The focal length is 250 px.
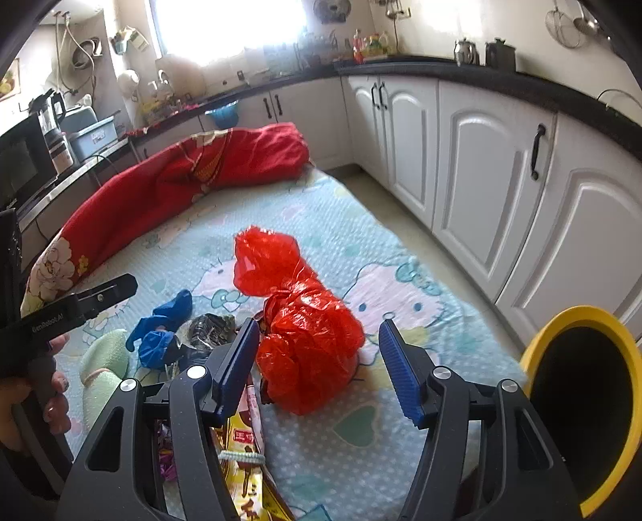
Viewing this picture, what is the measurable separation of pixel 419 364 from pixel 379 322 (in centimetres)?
10.4

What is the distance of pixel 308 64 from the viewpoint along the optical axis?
1367 mm

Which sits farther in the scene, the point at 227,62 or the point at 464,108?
the point at 227,62

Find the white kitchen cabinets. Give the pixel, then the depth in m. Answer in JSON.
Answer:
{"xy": [494, 180], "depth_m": 0.499}

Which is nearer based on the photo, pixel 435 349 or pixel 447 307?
pixel 435 349

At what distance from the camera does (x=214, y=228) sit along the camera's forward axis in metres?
0.327

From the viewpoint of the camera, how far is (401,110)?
781 mm

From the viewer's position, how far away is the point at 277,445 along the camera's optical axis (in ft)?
0.423

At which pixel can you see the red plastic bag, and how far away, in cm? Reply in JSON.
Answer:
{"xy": [297, 321], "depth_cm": 14.2}

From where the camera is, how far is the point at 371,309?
0.195m

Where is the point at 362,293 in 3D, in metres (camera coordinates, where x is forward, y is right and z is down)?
(0.208, 0.037, 0.026)

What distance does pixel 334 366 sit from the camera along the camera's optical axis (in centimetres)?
13.5

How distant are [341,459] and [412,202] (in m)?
1.060

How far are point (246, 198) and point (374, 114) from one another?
0.949 metres

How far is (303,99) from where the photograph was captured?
1.181 metres

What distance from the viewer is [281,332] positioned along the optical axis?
142 millimetres

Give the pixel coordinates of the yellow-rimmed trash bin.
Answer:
(578, 317)

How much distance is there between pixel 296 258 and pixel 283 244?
0.016m

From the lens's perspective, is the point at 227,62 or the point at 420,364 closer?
the point at 420,364

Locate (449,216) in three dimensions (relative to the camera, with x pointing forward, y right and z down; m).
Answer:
(0.770, 0.459, -0.164)
